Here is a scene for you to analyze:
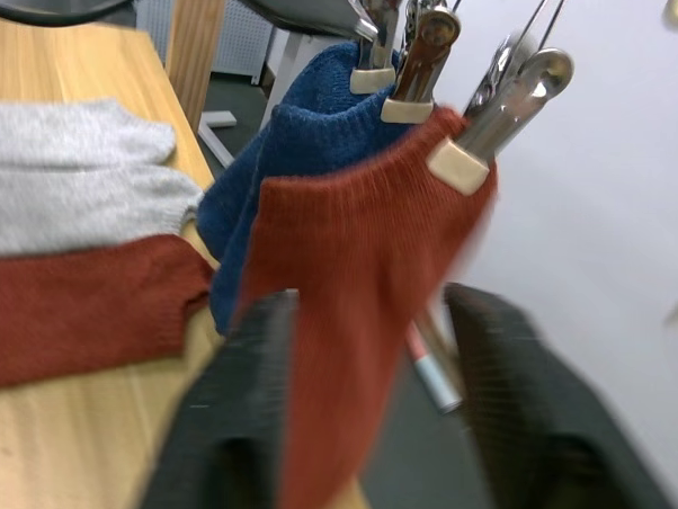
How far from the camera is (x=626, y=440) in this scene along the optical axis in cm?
6.1

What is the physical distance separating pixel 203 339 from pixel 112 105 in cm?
24.0

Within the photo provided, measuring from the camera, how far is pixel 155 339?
266 millimetres

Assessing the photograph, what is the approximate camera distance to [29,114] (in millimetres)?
331

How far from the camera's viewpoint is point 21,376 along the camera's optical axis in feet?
0.729

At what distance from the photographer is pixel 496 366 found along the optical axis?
74 mm

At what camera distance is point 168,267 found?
0.983 feet

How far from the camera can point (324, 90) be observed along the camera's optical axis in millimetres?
192

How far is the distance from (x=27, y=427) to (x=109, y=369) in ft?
0.152

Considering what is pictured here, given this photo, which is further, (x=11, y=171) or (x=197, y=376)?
(x=11, y=171)

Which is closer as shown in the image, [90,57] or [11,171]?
[11,171]

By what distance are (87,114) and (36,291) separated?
0.178 metres

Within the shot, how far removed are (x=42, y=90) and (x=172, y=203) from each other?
158mm

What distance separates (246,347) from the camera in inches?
2.98

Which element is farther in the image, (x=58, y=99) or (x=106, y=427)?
(x=58, y=99)

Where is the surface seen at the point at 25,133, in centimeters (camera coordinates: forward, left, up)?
(31.7, 23.2, 9.0)

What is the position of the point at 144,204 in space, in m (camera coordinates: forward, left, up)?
(0.325, 0.145, 0.037)

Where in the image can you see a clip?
(462, 167)
